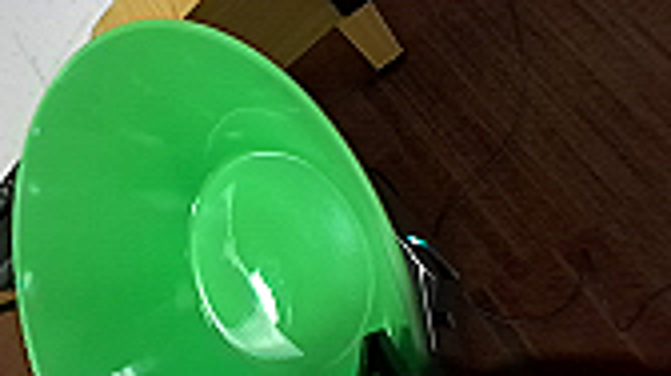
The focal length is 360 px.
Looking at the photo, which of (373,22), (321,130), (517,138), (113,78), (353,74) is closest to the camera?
(321,130)

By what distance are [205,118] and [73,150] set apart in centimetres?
6.3

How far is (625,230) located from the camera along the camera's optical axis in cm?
80.9

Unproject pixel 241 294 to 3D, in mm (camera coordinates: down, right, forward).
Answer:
(55, -48, 186)

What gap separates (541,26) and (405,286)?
3.168 ft

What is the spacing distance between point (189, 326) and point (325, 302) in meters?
0.077

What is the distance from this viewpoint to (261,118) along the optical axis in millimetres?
154

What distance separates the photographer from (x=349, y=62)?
1033mm

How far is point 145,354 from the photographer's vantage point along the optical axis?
176 millimetres

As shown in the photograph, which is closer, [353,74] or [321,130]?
[321,130]

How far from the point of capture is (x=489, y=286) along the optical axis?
93.3 centimetres

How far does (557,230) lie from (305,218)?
2.905ft

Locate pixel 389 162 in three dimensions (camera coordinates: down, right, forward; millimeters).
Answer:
(-72, 153, 1009)

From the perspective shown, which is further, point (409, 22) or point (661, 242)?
point (409, 22)

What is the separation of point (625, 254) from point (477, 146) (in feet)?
1.319

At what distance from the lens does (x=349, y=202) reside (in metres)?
0.147

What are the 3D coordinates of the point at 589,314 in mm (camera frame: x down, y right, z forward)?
(297, 598, 847)

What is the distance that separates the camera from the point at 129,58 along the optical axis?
0.145 metres

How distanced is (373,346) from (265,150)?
10.7 cm

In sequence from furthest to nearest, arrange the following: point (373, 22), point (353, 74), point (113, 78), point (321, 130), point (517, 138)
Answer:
1. point (353, 74)
2. point (517, 138)
3. point (373, 22)
4. point (113, 78)
5. point (321, 130)

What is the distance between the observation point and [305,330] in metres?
0.172

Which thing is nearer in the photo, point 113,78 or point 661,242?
point 113,78

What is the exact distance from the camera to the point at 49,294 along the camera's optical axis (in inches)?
6.77
